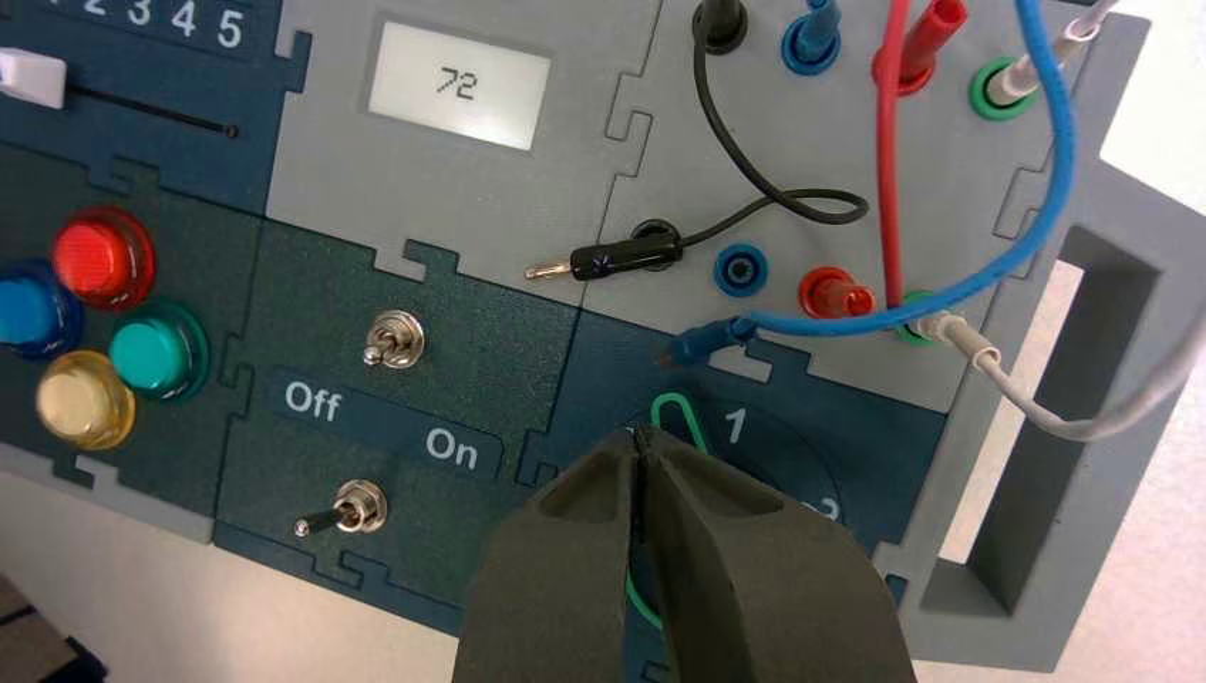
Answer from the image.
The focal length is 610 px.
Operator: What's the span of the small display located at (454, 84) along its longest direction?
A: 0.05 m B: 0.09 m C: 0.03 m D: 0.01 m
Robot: A
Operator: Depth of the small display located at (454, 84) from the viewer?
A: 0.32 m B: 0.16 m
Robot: B
